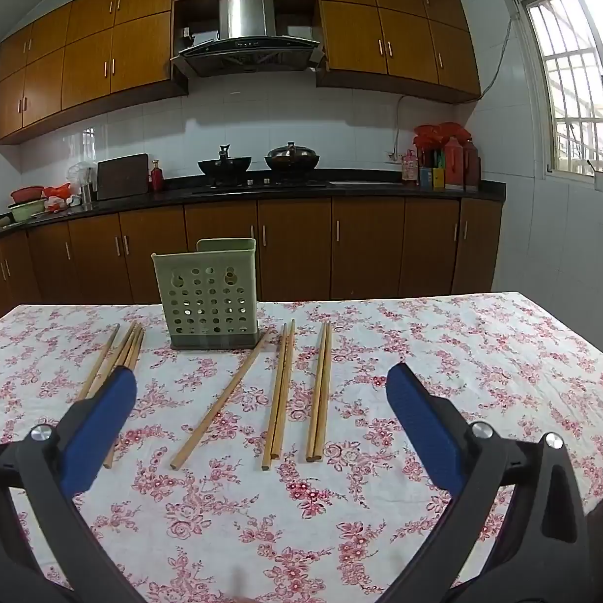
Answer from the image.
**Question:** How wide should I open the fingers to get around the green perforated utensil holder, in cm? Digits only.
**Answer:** 13.0

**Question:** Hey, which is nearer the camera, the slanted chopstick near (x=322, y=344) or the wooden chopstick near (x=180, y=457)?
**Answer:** wooden chopstick

